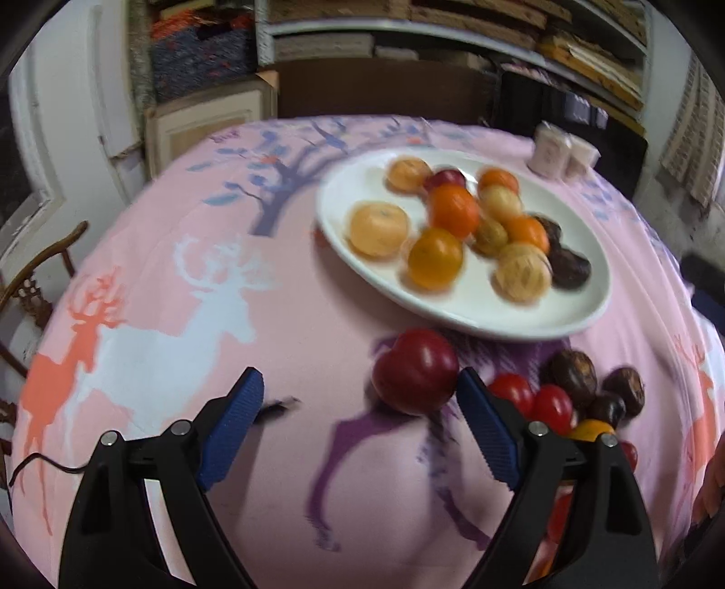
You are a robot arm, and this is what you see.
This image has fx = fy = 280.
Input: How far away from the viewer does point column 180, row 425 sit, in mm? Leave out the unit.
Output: 68
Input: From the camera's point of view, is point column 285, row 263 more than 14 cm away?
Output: Yes
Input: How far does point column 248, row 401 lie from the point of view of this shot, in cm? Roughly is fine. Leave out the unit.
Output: 10
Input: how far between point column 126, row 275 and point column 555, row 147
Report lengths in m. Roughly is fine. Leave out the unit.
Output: 0.57
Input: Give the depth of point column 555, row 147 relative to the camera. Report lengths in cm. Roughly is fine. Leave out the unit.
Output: 31
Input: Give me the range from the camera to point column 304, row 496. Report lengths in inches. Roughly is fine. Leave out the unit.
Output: 4
